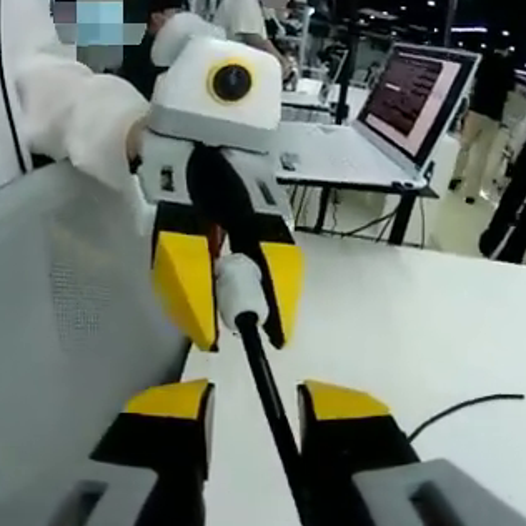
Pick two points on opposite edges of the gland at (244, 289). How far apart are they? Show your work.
True size: about 1.8 cm
Endpoints: (216, 296), (262, 286)
Apparent size = sqrt((262 - 216)^2 + (296 - 286)^2) = 47 px
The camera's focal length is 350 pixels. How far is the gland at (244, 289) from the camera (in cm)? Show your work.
Depth = focal length * true size / apparent size = 350 * 1.8 / 47 = 13.4 cm
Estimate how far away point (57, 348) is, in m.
0.238
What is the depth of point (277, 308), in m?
0.138
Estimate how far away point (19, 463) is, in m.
0.172
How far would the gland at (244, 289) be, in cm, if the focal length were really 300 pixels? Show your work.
Depth = focal length * true size / apparent size = 300 * 1.8 / 47 = 11.5 cm
